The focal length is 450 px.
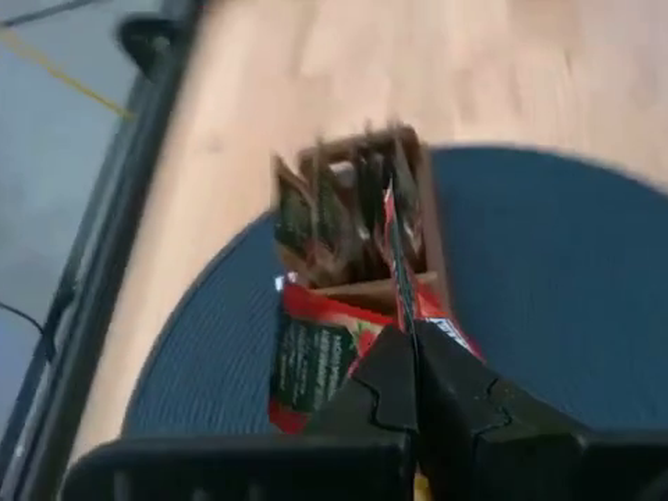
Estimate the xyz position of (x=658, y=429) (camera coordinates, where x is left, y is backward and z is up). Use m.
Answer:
(-0.149, -0.195, -0.082)

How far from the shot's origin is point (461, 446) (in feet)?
0.209

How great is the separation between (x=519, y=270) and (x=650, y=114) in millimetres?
131

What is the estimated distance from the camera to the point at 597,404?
0.681 ft

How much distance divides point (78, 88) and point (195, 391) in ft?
7.571

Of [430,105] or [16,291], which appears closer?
[430,105]

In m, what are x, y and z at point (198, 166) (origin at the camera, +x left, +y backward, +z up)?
(0.111, -0.380, 0.069)

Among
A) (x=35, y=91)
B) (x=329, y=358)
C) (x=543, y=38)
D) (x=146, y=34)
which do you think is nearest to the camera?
(x=329, y=358)

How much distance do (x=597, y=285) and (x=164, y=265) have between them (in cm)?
29.0

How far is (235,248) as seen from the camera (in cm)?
32.5

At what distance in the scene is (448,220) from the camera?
0.914ft

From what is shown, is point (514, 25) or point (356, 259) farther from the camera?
point (514, 25)

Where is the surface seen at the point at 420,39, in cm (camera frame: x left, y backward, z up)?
(-7.0, -35.9, 17.0)

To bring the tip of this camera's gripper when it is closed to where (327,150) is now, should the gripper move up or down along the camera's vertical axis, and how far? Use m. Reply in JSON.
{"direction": "up", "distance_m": 0.073}

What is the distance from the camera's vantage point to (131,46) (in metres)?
0.472

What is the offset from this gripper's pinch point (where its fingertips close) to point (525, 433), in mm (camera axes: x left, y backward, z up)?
(-6, 55, -2)

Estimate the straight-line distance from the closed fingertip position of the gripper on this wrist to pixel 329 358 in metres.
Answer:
0.094

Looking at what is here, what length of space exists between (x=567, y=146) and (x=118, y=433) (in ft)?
1.104

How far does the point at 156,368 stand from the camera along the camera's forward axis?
0.304 meters

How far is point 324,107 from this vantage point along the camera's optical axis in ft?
1.186

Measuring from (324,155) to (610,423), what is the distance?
19.2 centimetres

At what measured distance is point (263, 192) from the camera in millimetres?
343

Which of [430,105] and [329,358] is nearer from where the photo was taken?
[329,358]

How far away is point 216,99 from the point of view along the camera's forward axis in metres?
0.412

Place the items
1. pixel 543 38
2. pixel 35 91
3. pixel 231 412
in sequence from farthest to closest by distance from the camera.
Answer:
pixel 35 91 > pixel 543 38 > pixel 231 412

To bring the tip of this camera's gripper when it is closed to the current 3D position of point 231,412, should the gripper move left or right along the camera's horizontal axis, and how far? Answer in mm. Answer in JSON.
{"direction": "left", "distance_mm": 78}

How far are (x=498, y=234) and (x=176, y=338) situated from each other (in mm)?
220
